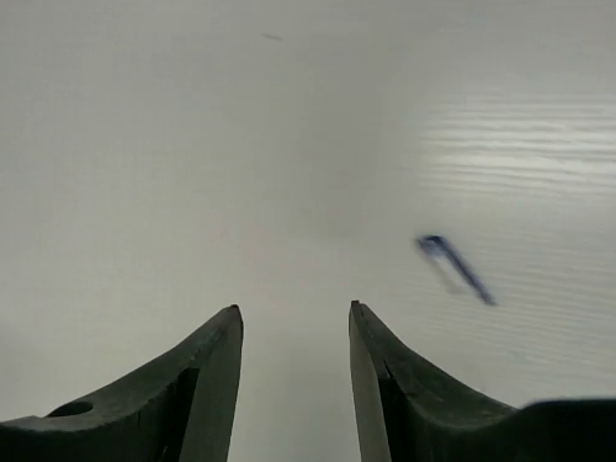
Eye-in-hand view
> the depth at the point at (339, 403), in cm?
27.3 centimeters
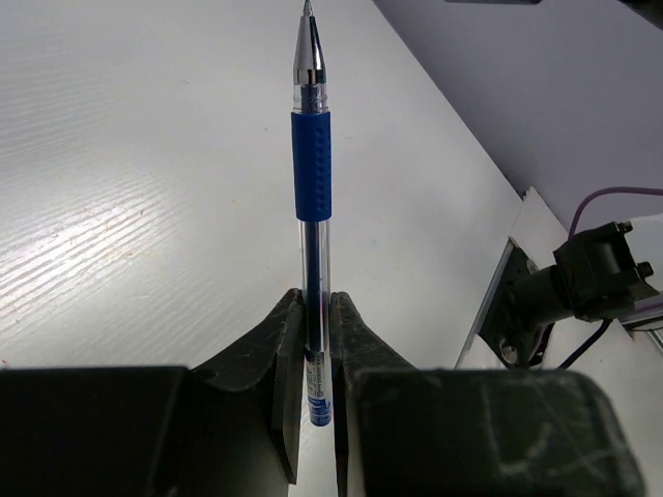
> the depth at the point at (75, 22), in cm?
28.8 centimeters
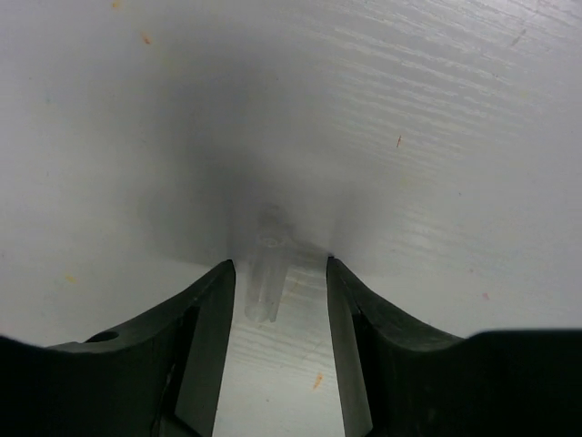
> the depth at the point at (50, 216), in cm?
14.4 centimeters
